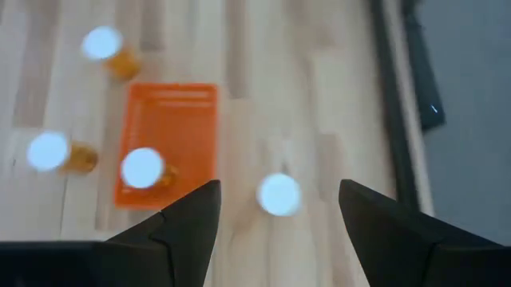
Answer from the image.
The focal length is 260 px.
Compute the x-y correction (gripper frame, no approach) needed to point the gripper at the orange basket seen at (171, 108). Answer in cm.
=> 12.9 cm to the left, then 2.5 cm down
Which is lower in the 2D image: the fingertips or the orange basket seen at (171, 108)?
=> the fingertips
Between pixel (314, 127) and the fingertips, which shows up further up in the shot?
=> pixel (314, 127)
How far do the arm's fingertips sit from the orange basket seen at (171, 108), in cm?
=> approximately 29.4 cm
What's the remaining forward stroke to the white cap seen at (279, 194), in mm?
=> approximately 149 mm
